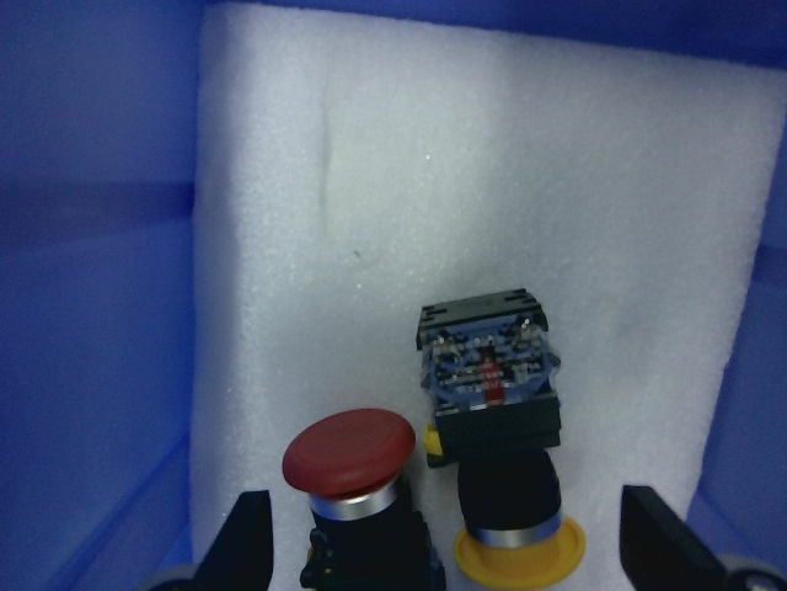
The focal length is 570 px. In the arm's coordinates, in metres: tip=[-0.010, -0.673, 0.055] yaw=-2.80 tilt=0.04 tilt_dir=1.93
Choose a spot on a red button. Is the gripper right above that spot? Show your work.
Red button: at (351, 452)
Where the gripper would land: (431, 435)
Error right in the image ≈ -0.027 m
Error up in the image ≈ 0.007 m, ignoring height (the point only appears below the landing spot because of the viewpoint)
Image right, in the arm's axes = (cos(yaw), sin(yaw)) = (cos(-2.80), sin(-2.80)) = (-0.942, -0.335)
Image up, in the arm's axes = (-sin(yaw), cos(yaw)) = (0.335, -0.942)
Move = error right × image right + error up × image up = -0.027 × (-0.942, -0.335) + 0.007 × (0.335, -0.942) = (0.028, 0.002) m
Goal = tip + move = (-0.010, -0.673) + (0.028, 0.002) = (0.018, -0.671) m
Length of the move = √(0.028² + 0.002²) = 0.028 m
Lined up (within 0.02 m)? 0.028 ≥ 0.02, so no
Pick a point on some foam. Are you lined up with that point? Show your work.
Foam: at (395, 166)
Where the gripper would land: (431, 435)
Error right in the image ≈ -0.010 m
Error up in the image ≈ 0.096 m
Image right, in the arm's axes = (cos(yaw), sin(yaw)) = (cos(-2.80), sin(-2.80)) = (-0.942, -0.335)
Image up, in the arm's axes = (-sin(yaw), cos(yaw)) = (0.335, -0.942)
Move = error right × image right + error up × image up = -0.010 × (-0.942, -0.335) + 0.096 × (0.335, -0.942) = (0.042, -0.087) m
Goal = tip + move = (-0.010, -0.673) + (0.042, -0.087) = (0.032, -0.760) m
Length of the move = √(0.042² + (-0.087)²) = 0.097 m
Lined up (within 0.02 m)? 0.097 ≥ 0.02, so no
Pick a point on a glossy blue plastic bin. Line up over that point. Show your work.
Glossy blue plastic bin: at (100, 74)
Where the gripper would land: (431, 435)
Error right in the image ≈ -0.083 m
Error up in the image ≈ 0.116 m
Image right, in the arm's axes = (cos(yaw), sin(yaw)) = (cos(-2.80), sin(-2.80)) = (-0.942, -0.335)
Image up, in the arm's axes = (-sin(yaw), cos(yaw)) = (0.335, -0.942)
Move = error right × image right + error up × image up = -0.083 × (-0.942, -0.335) + 0.116 × (0.335, -0.942) = (0.117, -0.081) m
Goal = tip + move = (-0.010, -0.673) + (0.117, -0.081) = (0.107, -0.754) m
Length of the move = √(0.117² + (-0.081)²) = 0.142 m
Lined up before moving (within 0.02 m)? 0.142 ≥ 0.02, so no
